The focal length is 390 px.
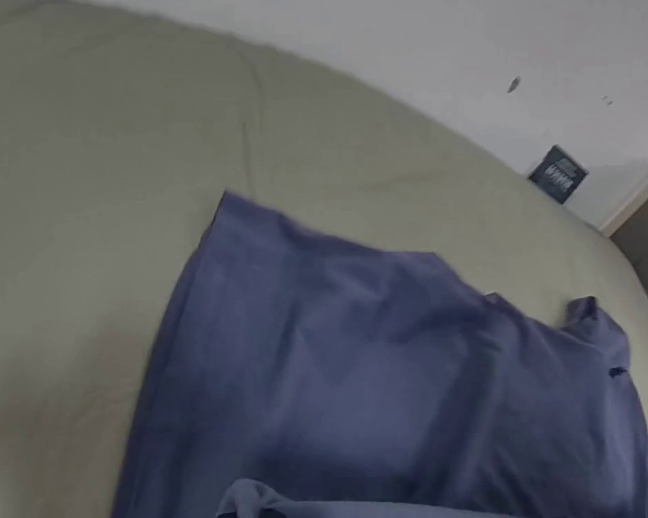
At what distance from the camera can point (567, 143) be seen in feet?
3.262

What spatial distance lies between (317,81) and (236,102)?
208mm

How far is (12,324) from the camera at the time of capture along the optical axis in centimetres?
13.8

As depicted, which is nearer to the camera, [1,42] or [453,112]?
[1,42]

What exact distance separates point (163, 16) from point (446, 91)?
0.672 metres

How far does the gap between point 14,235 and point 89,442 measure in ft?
0.398

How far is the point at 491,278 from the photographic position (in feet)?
1.287

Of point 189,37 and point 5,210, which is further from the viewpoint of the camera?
point 189,37

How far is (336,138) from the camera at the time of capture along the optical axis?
417mm

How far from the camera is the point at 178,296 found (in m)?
0.193

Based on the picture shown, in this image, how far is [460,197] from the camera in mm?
489

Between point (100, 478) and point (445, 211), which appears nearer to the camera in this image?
point (100, 478)

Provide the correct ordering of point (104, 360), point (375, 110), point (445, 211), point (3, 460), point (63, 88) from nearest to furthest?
point (3, 460)
point (104, 360)
point (63, 88)
point (445, 211)
point (375, 110)

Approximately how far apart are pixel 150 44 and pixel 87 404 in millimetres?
423

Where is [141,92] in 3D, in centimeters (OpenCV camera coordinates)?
(-15.3, -15.6, 31.1)

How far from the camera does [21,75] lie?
26.0 cm

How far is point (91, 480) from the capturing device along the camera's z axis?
117 mm

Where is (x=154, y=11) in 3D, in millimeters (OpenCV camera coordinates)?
(-231, -395, 500)

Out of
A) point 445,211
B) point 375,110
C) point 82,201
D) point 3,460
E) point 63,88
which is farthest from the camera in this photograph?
point 375,110

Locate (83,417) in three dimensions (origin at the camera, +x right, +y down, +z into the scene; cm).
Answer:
(-9.8, 6.3, 13.1)

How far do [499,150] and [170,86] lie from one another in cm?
93.8

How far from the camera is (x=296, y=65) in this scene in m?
0.555
